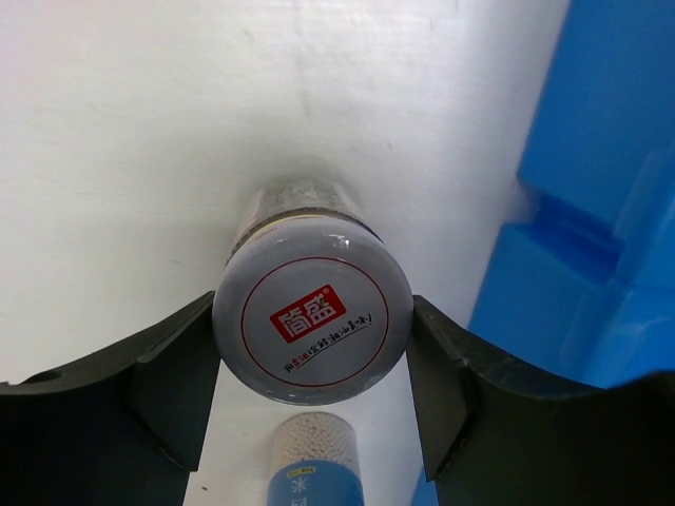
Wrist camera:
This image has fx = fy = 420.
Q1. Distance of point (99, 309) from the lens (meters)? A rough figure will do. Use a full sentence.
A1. From the viewpoint of this photo, point (99, 309) is 0.25 meters away.

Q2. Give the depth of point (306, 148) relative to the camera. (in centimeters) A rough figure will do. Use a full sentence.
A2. In this image, the depth of point (306, 148) is roughly 22 centimeters.

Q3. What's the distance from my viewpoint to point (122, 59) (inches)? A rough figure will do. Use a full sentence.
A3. From the viewpoint of this photo, point (122, 59) is 8 inches away.

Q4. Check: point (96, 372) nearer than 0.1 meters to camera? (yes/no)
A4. yes

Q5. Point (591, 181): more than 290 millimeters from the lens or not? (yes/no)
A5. no

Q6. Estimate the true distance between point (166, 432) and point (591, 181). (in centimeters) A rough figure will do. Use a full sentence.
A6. A straight line from point (166, 432) to point (591, 181) would be 17 centimeters long.

